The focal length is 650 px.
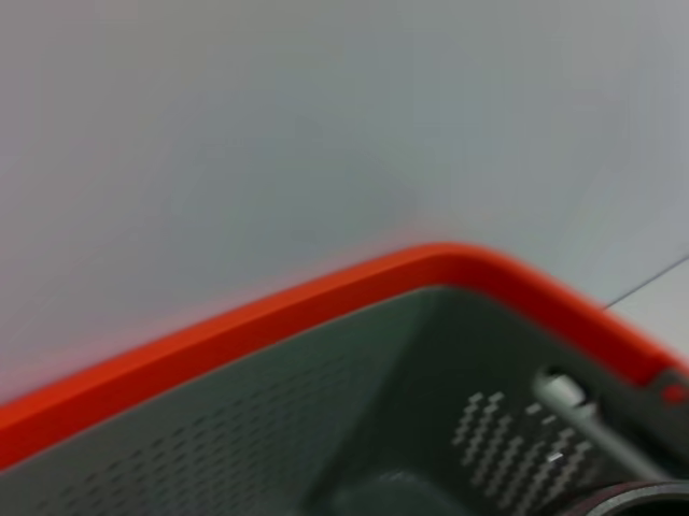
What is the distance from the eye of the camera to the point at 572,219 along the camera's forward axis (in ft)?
1.478

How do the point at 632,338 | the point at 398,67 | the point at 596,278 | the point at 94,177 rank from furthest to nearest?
1. the point at 596,278
2. the point at 632,338
3. the point at 398,67
4. the point at 94,177

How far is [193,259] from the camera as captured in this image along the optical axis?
0.826ft

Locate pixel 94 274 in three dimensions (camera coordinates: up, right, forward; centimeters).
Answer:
(-0.4, -8.4, 22.8)

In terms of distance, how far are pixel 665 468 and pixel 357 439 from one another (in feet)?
0.551

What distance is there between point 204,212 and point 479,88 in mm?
141

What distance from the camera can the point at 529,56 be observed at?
0.309 metres

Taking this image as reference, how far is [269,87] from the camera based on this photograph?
227mm

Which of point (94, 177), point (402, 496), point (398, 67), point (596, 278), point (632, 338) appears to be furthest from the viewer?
point (596, 278)

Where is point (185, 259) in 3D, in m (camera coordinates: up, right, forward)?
(0.001, -0.058, 0.249)

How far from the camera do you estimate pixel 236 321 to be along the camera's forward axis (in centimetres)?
27.6

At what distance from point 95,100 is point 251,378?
151 mm

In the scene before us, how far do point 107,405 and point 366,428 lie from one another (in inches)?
7.36

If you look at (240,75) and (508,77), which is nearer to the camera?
(240,75)

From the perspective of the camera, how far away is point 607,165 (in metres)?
0.434

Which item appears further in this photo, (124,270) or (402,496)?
(402,496)

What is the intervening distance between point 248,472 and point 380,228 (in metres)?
0.146

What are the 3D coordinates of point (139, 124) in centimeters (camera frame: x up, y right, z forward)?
(4.3, -6.1, 20.5)

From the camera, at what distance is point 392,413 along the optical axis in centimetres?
40.0

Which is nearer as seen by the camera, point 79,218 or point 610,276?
point 79,218

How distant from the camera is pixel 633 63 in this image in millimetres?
377

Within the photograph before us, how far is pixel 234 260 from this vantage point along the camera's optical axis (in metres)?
0.266

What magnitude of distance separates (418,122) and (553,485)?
0.214 m
